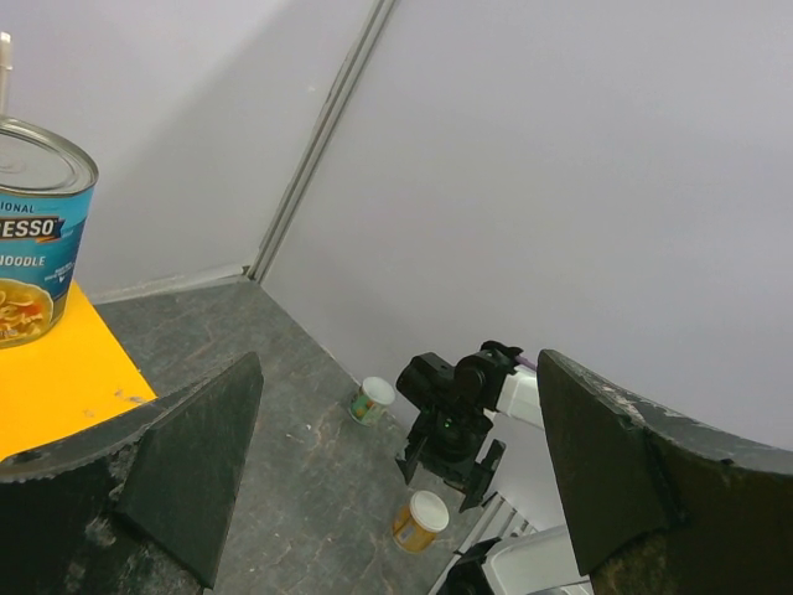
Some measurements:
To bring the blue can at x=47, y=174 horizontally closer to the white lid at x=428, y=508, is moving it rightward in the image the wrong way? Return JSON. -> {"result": "no"}
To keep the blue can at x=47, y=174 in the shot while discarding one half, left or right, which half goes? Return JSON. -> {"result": "right"}
